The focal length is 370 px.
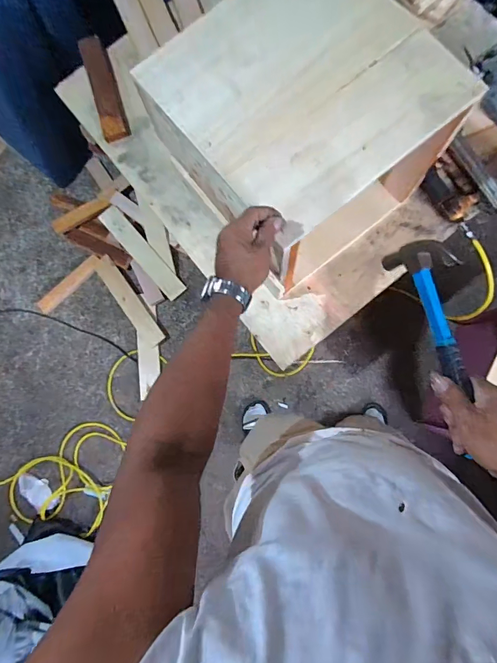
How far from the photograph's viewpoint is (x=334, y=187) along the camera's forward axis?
22.24 inches

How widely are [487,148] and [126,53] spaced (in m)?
0.968

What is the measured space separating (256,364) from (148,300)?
49.4 cm

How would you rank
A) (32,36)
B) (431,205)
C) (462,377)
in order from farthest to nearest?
(32,36)
(431,205)
(462,377)

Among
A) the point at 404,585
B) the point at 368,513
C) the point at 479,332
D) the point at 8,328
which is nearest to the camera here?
the point at 404,585

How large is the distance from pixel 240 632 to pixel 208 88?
2.262 ft

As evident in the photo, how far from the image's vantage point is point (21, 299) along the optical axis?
151.4cm

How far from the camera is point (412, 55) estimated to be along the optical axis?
59.4 cm

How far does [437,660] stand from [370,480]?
0.178 m

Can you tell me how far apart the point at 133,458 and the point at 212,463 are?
1049 millimetres

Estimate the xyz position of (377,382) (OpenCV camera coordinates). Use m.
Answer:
(0.469, 0.187, 1.338)

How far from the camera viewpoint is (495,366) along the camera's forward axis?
3.314 feet

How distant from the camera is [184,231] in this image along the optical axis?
0.948 m

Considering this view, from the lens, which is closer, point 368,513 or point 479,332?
point 368,513

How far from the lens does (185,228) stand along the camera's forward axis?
3.115 feet

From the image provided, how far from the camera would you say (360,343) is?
4.454 feet

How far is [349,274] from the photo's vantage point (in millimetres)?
885

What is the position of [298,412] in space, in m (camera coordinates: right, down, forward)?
(0.183, 0.298, 1.353)

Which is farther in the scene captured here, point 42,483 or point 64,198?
point 64,198

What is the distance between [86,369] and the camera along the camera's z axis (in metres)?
1.444

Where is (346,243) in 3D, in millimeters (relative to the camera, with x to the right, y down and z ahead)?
(239, -215, 899)

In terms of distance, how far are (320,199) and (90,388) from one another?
1.204m

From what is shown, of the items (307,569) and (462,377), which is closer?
(307,569)
